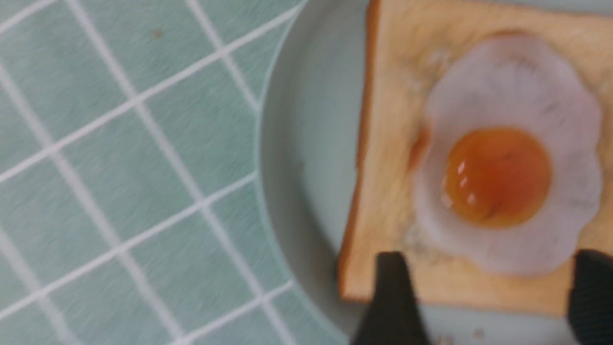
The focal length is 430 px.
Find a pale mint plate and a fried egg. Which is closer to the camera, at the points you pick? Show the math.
Pale mint plate: pixel (307, 137), depth ≈ 18.5 cm
Fried egg: pixel (509, 174), depth ≈ 15.5 cm
Compare the depths: 15.5 < 18.5
Answer: fried egg
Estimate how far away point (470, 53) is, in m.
0.159
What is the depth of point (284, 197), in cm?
17.6
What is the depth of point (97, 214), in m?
0.189
